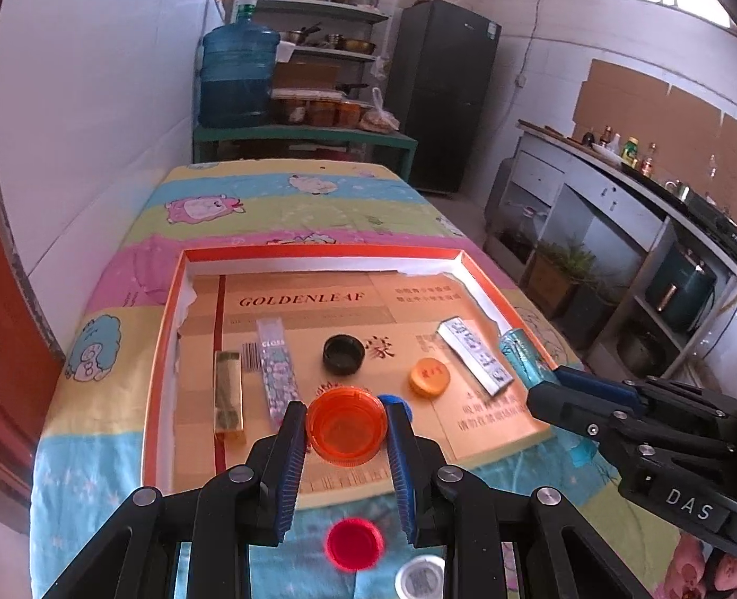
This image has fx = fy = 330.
The camera is separated from the spot at 247,123 by 95.7 centimeters.
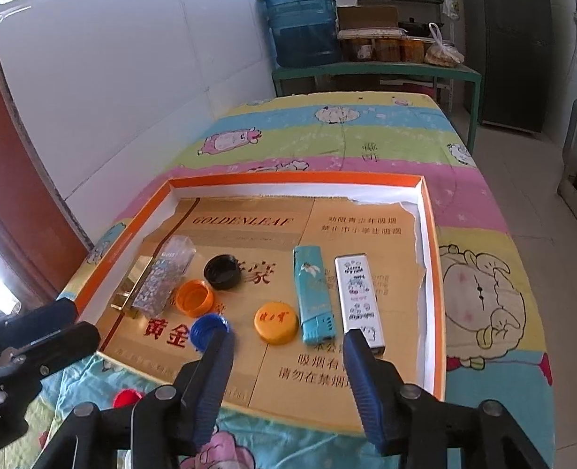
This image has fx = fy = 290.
The camera is separated from the spot at 242,40 by 75.6 centimeters.
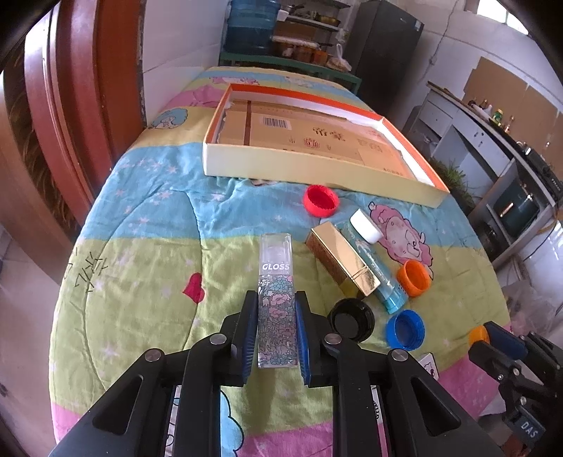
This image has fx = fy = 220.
The camera is separated from the spot at 142,131 by 23.2 centimeters.
